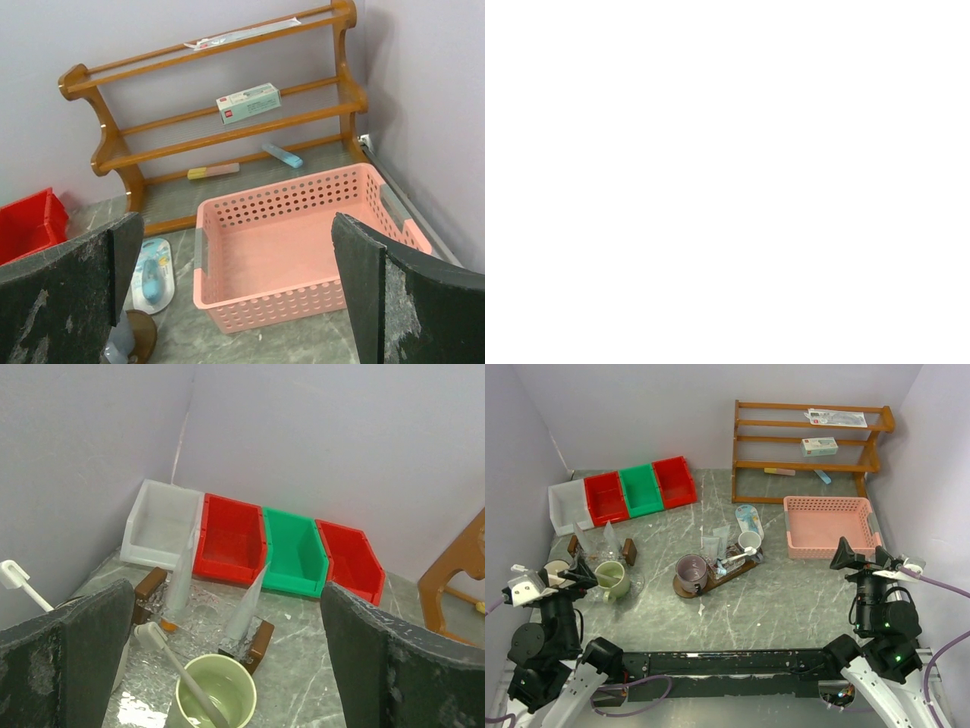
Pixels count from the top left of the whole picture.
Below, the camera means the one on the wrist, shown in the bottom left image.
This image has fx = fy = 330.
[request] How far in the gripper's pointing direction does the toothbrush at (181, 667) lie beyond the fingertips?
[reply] 0.037 m from the fingertips.
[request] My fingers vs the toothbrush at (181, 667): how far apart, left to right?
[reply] I'd say 0.055 m to the left.
